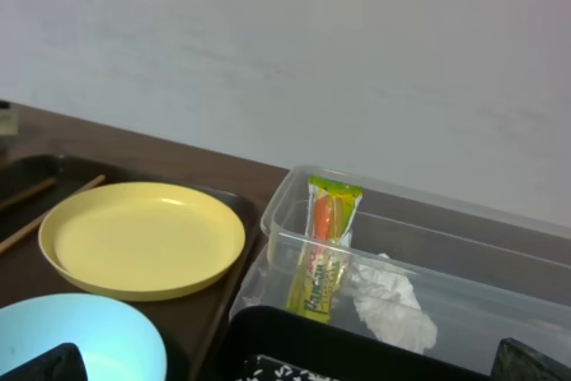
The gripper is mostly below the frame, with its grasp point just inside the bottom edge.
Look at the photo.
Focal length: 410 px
How far ahead of the fingertips, along the gripper's axis, is the snack wrapper? -> 10.3 in
How much lateral travel brings the tool tip in line with the round yellow plate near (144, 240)? -> left by 5.3 in
Right or left: which way to slide the gripper toward the snack wrapper? -> right
